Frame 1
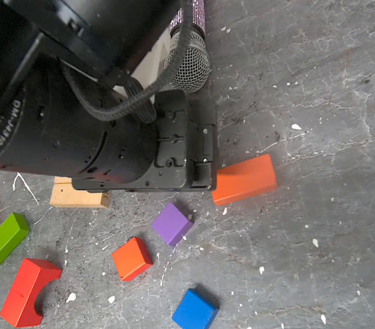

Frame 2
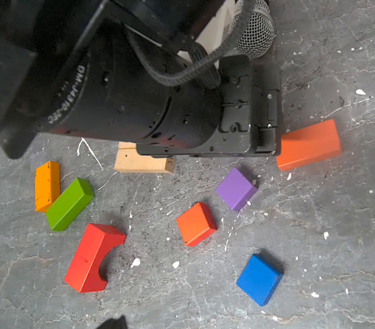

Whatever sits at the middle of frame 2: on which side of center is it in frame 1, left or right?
left
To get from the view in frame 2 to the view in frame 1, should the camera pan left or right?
right
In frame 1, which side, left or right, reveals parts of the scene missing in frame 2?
right
